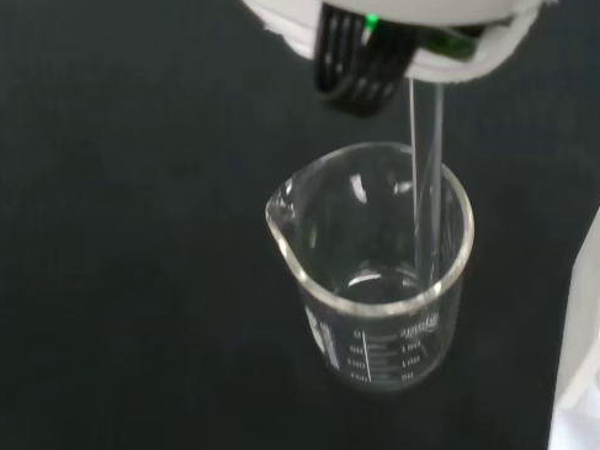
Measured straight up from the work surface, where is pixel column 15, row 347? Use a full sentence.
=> Measured up from the work surface, pixel column 15, row 347 is at 0.0 cm.
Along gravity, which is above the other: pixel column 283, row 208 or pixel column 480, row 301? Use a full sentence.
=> Of pixel column 283, row 208 and pixel column 480, row 301, pixel column 283, row 208 is higher.
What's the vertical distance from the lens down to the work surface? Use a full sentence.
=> The lens's height over the work surface is 32.8 cm.
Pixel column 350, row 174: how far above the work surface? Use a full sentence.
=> Relative to the work surface, the height of pixel column 350, row 174 is 8.6 cm.
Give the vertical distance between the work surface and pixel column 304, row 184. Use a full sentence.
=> Pixel column 304, row 184 is 9.3 cm above the work surface.
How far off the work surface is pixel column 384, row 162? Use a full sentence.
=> Pixel column 384, row 162 is 9.0 cm above the work surface.
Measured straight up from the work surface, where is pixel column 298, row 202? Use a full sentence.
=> Relative to the work surface, the height of pixel column 298, row 202 is 8.8 cm.
